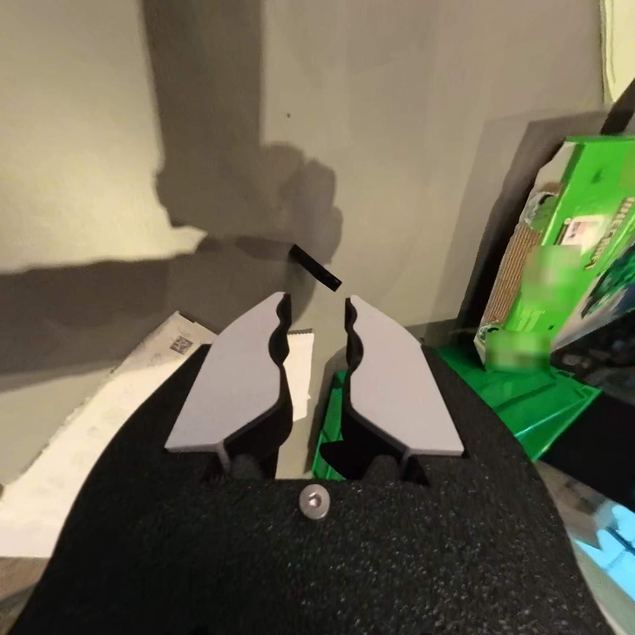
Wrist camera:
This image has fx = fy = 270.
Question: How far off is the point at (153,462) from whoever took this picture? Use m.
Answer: 0.059 metres

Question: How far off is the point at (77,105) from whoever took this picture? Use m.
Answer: 0.113 metres

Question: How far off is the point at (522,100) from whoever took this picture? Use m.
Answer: 0.209 metres

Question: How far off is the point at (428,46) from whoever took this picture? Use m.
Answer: 0.160 metres

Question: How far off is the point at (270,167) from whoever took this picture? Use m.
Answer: 0.157 metres

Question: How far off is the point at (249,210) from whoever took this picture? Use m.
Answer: 0.165 metres

